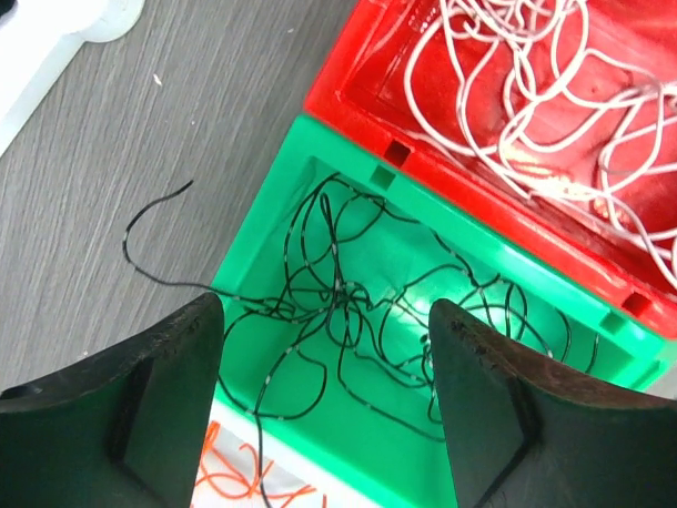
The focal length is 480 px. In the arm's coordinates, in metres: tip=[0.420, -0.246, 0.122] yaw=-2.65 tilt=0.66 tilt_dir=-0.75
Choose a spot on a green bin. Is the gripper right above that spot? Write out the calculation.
Green bin: at (252, 235)
Spot straight below the gripper: (373, 232)
Gap right in the picture ≈ -0.033 m
Gap up in the picture ≈ 0.014 m
Picture right, in the arm's axes = (cos(yaw), sin(yaw)) = (cos(-2.65), sin(-2.65)) = (-0.882, -0.472)
Picture up, in the arm's axes = (-sin(yaw), cos(yaw)) = (0.472, -0.882)
Move = gap right × picture right + gap up × picture up = -0.033 × (-0.882, -0.472) + 0.014 × (0.472, -0.882) = (0.036, 0.003) m
Goal = tip + move = (0.420, -0.246) + (0.036, 0.003) = (0.456, -0.243) m
Distance to move = √(0.036² + 0.003²) = 0.036 m
Lined up (within 0.02 m)? 0.036 ≥ 0.02, so no
